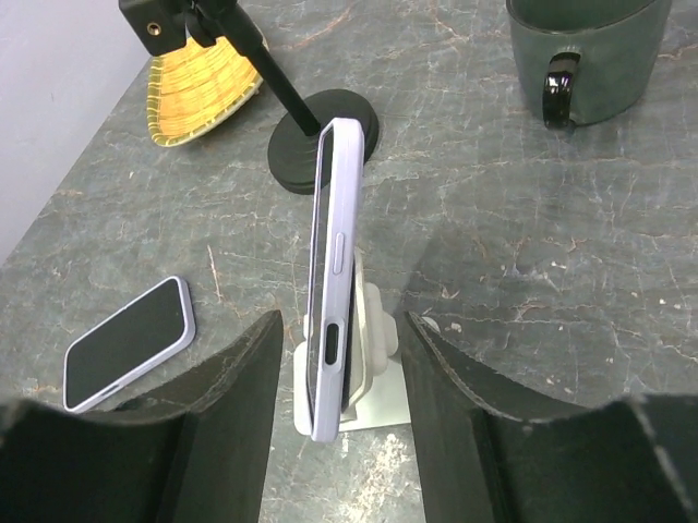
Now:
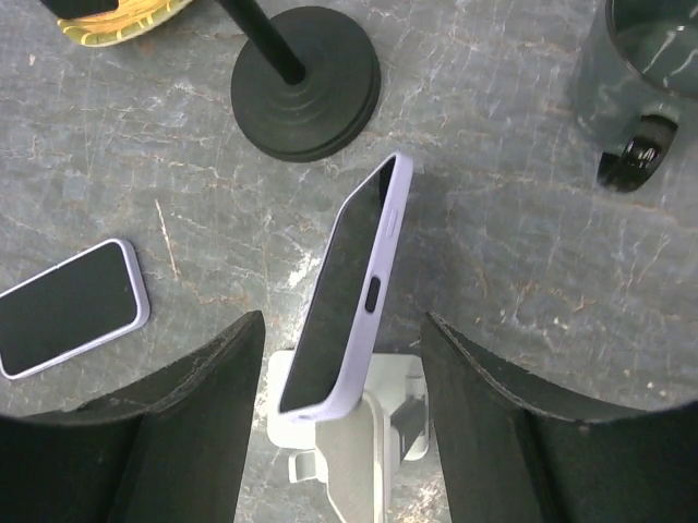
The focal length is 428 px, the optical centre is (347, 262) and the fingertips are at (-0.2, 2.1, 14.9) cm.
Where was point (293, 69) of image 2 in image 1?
[312, 125]
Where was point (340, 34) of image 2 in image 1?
[346, 100]
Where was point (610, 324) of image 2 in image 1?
[605, 255]
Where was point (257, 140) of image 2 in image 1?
[285, 179]
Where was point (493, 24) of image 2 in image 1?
[457, 74]
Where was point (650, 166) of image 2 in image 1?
[564, 92]
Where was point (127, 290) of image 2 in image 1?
[178, 314]
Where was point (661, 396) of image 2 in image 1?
[677, 308]
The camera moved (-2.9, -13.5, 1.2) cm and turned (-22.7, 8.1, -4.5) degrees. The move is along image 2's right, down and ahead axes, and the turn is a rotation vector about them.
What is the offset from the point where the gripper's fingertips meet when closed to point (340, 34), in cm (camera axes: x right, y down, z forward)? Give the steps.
Match in image 1: (346, 100)
Lens distortion: small
Corrected for the turn = (346, 100) rotated by (22.7, -8.1, 4.5) degrees = (300, -149)
Shift in y = -149 - 34 = -183 px
Pixels from centre = -149 - 262 = -411 px
Depth = (focal length * move down - pixels from centre * move ahead) / shift = (428 * (-13.5) - (-411) * 1.2) / (-183) = (-5778 - (-493.2)) / (-183) = -5284.8 / (-183) = 28.9 cm
Right of the camera ≈ -0.4 cm
Down from the camera ≈ -15.6 cm
From the fingertips = (right, down, depth) - fingertips = (-0.4, -15.6, 28.9) - (-0.2, 2.1, 14.9) = (-0.2, -17.7, 14.0) cm
Between the fingers? no
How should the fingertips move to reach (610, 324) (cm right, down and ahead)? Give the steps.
Match in image 1: (605, 255)
Lens distortion: small
Corrected for the turn = (605, 255) rotated by (22.7, -8.1, 4.5) degrees = (551, 101)
Shift in y = 101 - 324 = -223 px
Pixels from centre = 101 - 262 = -161 px
Depth = (focal length * move down - pixels from centre * move ahead) / shift = (428 * (-13.5) - (-161) * 1.2) / (-223) = (-5778 - (-193.2)) / (-223) = -5584.8 / (-223) = 25.0 cm
Right of the camera ≈ 15.5 cm
Down from the camera ≈ 3.7 cm
From the fingertips = (right, down, depth) - fingertips = (15.5, 3.7, 25.0) - (-0.2, 2.1, 14.9) = (15.7, 1.6, 10.1) cm
Between the fingers? no
